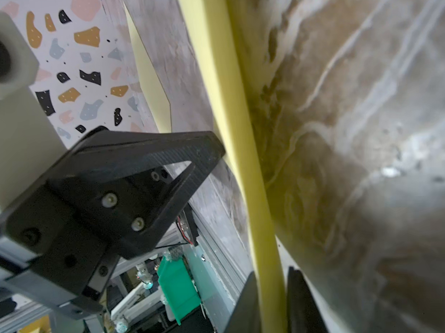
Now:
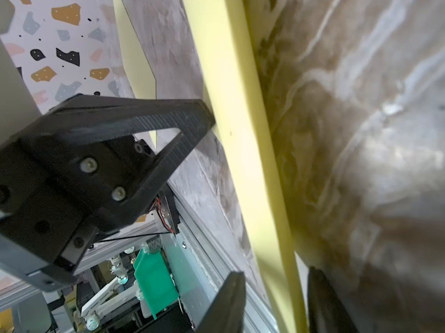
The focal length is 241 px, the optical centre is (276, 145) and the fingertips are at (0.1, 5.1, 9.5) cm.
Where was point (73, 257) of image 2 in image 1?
[99, 285]
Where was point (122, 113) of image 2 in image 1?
[138, 150]
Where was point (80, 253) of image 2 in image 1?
[106, 281]
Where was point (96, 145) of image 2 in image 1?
[116, 181]
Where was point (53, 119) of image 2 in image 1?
[76, 159]
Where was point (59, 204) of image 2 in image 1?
[84, 237]
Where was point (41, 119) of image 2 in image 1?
[65, 159]
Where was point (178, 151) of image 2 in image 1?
[191, 182]
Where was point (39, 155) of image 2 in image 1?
[65, 195]
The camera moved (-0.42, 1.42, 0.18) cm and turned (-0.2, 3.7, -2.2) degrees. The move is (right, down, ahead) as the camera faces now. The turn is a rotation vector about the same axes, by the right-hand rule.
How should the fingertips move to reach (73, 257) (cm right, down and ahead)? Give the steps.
Match in image 1: (99, 285)
Lens distortion: small, but non-square pixels can throw off triangulation
Depth ~ 12.8 cm
Right of the camera ~ -10.8 cm
Down from the camera ~ 5.5 cm
Offset = (right, down, depth) - fingertips = (-10.8, 5.5, 12.8) - (0.1, 5.1, 9.5) = (-10.9, 0.4, 3.3) cm
Between the fingers? no
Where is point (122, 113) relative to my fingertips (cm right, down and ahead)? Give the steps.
Match in image 1: (138, 150)
Lens distortion: small, but non-square pixels can throw off triangulation
Depth ~ 12.2 cm
Right of the camera = (x - centre x) * depth / focal length = (122 - 276) * 12.2 / 241 = -7.8 cm
Down from the camera = (y - centre y) * depth / focal length = (113 - 145) * 12.2 / 241 = -1.6 cm
Offset = (right, down, depth) - fingertips = (-7.8, -1.6, 12.2) - (0.1, 5.1, 9.5) = (-7.9, -6.7, 2.7) cm
Between the fingers? no
